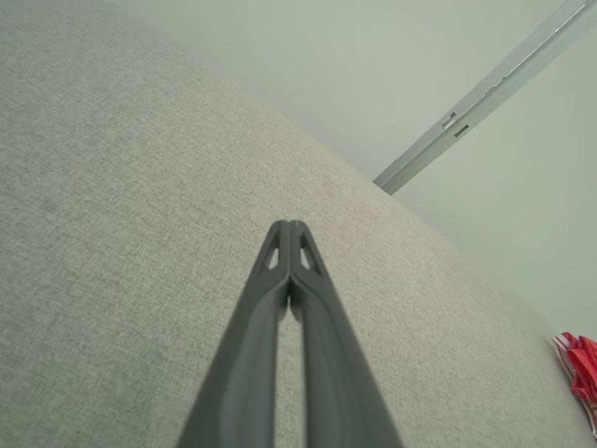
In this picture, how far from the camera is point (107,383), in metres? 0.127 metres
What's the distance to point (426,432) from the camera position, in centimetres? 22.0 centimetres
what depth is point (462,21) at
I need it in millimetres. 575 millimetres
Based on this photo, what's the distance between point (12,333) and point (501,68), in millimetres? 819 millimetres
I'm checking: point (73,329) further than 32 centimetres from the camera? no
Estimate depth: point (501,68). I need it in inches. 24.4 inches
